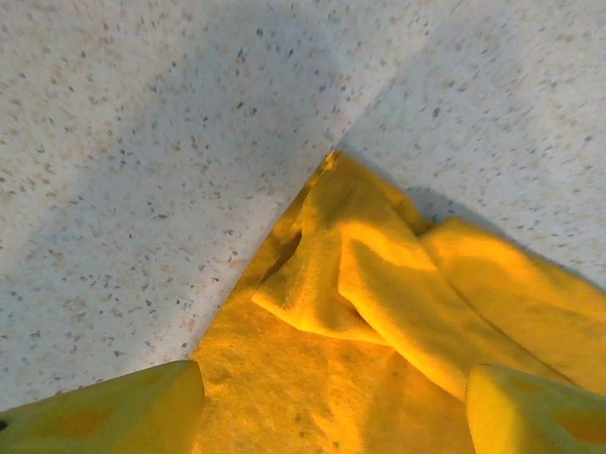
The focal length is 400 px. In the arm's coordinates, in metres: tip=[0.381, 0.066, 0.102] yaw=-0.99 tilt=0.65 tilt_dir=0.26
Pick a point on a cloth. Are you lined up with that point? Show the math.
Cloth: at (342, 345)
Going straight down, the gripper lands at: (288, 341)
Gap right in the picture ≈ 0.025 m
Gap up in the picture ≈ -0.002 m
Picture right, in the arm's axes = (cos(yaw), sin(yaw)) = (cos(-0.99), sin(-0.99)) = (0.549, -0.836)
Picture up, in the arm's axes = (-sin(yaw), cos(yaw)) = (0.836, 0.549)
Move = gap right · picture right + gap up · picture up = 0.025 · (0.549, -0.836) + (-0.002) · (0.836, 0.549) = (0.012, -0.022) m
Target = tip + move = (0.381, 0.066) + (0.012, -0.022) = (0.393, 0.044) m
Distance to move = √(0.012² + (-0.022)²) = 0.025 m
Lined up (within 0.02 m)? 0.025 ≥ 0.02, so no
